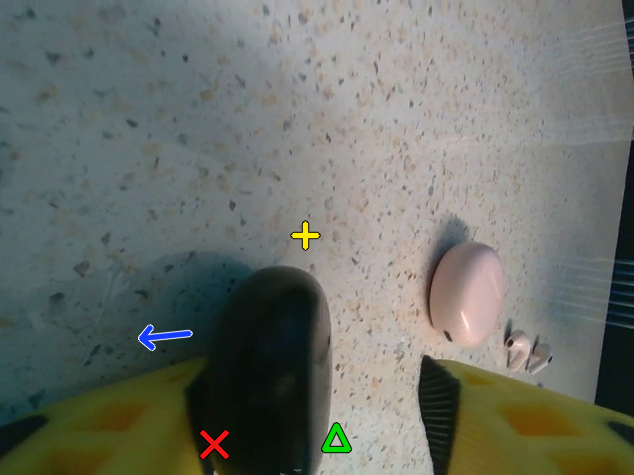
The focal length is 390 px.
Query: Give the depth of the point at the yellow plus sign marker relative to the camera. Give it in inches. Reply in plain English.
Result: The camera is 4.6 in from the point at the yellow plus sign marker.
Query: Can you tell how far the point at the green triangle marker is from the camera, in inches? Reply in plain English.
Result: Somewhere near 5.4 in.
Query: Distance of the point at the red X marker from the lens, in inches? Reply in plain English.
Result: The point at the red X marker sits about 3.0 in away.
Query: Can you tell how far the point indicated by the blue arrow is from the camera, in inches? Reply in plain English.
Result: Around 3.3 in.
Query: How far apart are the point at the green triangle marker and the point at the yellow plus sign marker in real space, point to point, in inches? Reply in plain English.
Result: Just about 3.0 in.
